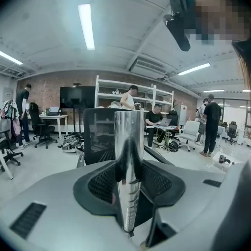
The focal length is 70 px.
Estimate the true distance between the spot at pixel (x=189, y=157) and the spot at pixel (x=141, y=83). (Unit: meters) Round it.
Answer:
3.40 meters.
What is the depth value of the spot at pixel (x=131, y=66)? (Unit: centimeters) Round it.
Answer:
261 centimeters.
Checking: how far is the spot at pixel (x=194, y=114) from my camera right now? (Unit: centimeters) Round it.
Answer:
462 centimeters.
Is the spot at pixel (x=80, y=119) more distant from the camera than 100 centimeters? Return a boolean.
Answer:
True
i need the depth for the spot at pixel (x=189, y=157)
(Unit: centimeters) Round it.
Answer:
154 centimeters.
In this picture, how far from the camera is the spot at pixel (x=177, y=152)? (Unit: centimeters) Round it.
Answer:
182 centimeters.
